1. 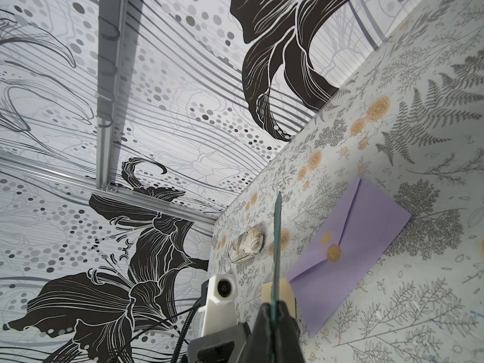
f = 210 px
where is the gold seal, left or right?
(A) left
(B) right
B

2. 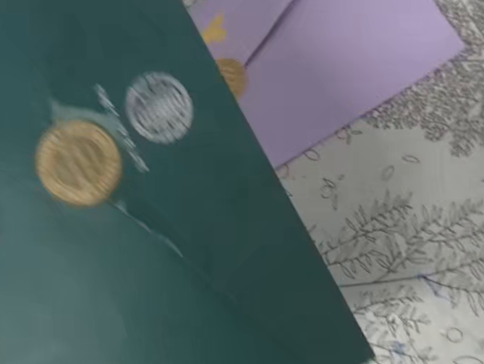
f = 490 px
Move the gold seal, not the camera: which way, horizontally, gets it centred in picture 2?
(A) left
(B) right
B

